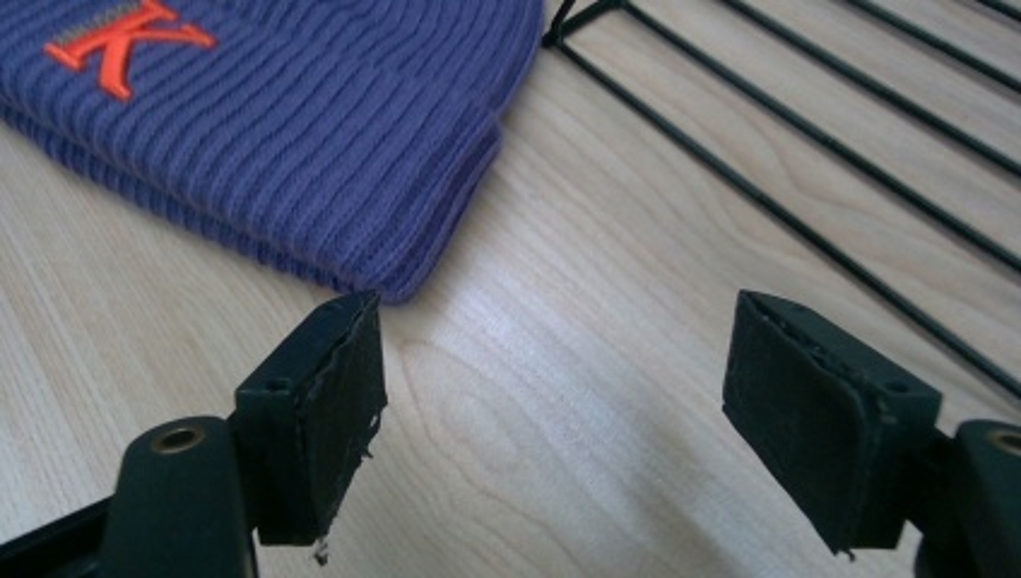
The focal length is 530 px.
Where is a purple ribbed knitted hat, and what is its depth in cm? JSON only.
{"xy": [285, 121], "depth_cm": 15.4}
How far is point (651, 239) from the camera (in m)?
0.154
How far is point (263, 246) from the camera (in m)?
0.151
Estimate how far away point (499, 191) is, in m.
0.164
